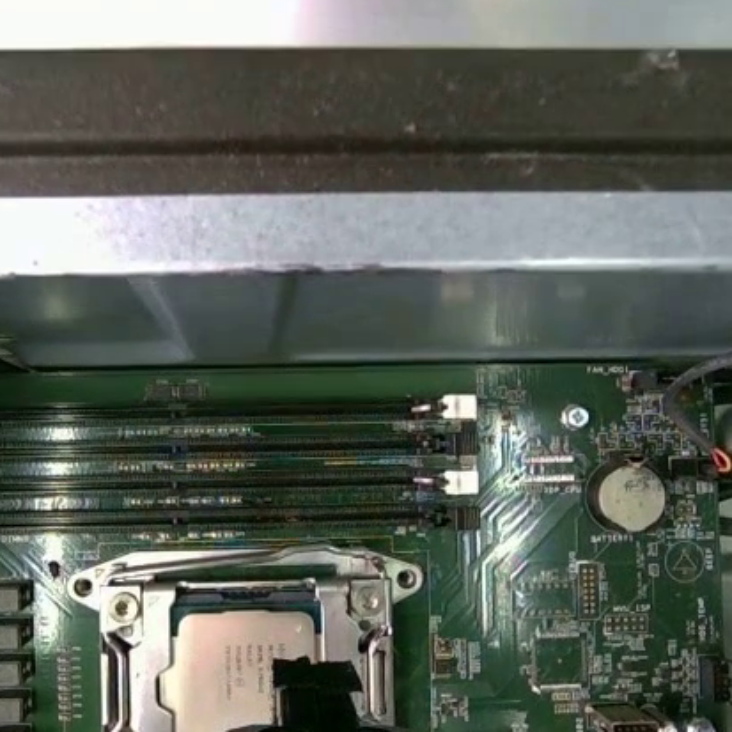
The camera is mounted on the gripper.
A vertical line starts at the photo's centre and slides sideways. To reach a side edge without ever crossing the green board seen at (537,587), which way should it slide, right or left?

left

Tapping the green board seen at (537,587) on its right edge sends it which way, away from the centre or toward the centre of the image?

toward the centre

